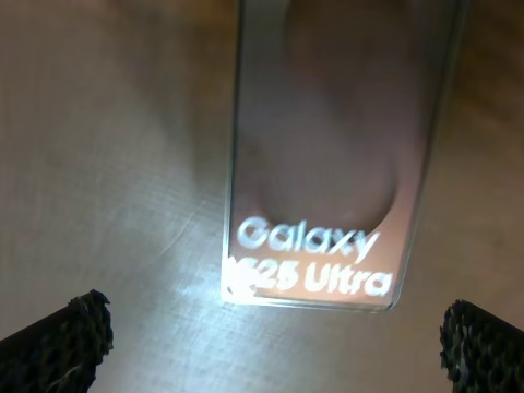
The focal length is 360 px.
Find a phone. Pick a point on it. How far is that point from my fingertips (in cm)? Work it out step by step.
Where the fingertips would meet: pixel (272, 322), depth ≈ 9.5 cm
Phone: pixel (345, 59), depth ≈ 12.6 cm
Forward = object depth - fingertip depth = 12.6 - 9.5 = 3.1 cm
Right of the fingertips ≈ 2.6 cm
Down from the fingertips ≈ -8.3 cm
Total distance = √(forward² + right² + down²) = √(3.1² + 2.6² + (-8.3)²) = 9.2 cm
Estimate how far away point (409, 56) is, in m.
0.127
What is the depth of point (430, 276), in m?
0.167
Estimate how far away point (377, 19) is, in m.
0.122
